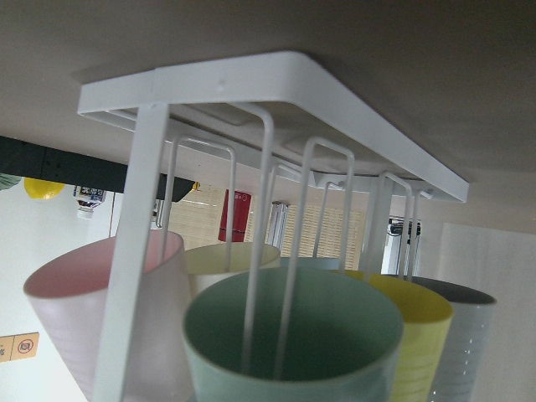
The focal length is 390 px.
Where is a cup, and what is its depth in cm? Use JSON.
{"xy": [345, 327], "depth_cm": 17.7}
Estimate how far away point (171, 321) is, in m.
0.186
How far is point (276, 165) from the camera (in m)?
0.307
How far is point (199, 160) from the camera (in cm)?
41.4
